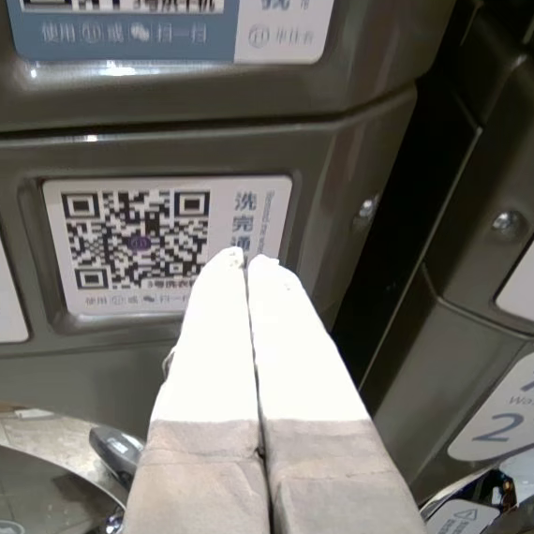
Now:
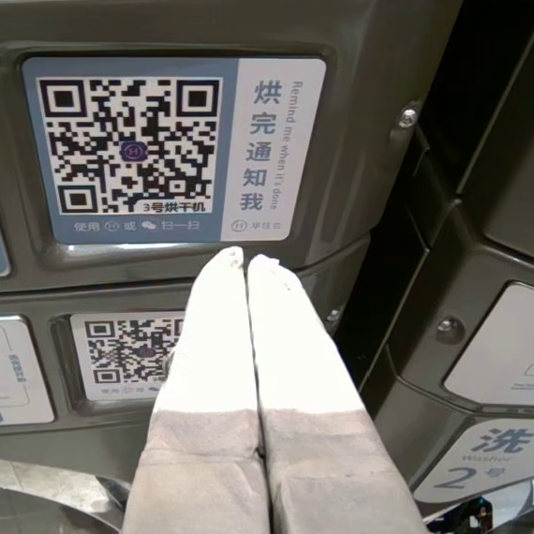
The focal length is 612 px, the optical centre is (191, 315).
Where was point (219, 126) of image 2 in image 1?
out of view
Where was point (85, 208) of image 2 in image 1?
out of view
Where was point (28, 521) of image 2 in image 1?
[9, 486]
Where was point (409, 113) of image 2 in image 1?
out of view
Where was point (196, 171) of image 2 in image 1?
out of view
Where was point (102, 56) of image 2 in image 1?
out of view
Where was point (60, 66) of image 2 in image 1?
out of view
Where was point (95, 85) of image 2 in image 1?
out of view
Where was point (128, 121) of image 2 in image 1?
out of view
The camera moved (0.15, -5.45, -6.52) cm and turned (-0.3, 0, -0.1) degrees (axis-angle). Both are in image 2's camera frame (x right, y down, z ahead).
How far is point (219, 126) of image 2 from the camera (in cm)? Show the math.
In image 1: out of view, so can't triangulate
Estimated depth ≈ 23.2 cm
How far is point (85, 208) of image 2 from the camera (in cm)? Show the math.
In image 1: out of view, so can't triangulate
Estimated depth ≈ 25.2 cm
